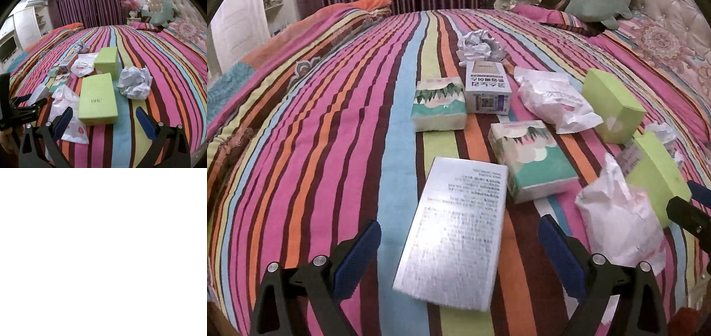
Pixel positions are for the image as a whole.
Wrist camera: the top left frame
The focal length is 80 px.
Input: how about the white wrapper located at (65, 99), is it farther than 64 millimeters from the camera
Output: yes
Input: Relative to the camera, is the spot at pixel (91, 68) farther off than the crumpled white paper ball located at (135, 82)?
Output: yes
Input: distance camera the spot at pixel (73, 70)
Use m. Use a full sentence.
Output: The spot at pixel (73, 70) has a depth from the camera of 0.216 meters.
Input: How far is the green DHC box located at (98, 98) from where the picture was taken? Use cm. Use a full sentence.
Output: From the lens, the green DHC box located at (98, 98) is about 11.4 centimeters away.
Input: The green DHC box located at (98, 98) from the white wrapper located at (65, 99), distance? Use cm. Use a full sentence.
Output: The real-world distance between the green DHC box located at (98, 98) and the white wrapper located at (65, 99) is approximately 6.4 centimeters.
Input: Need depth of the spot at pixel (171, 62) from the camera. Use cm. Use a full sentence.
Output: Measured from the camera, the spot at pixel (171, 62) is 22.1 centimeters away.
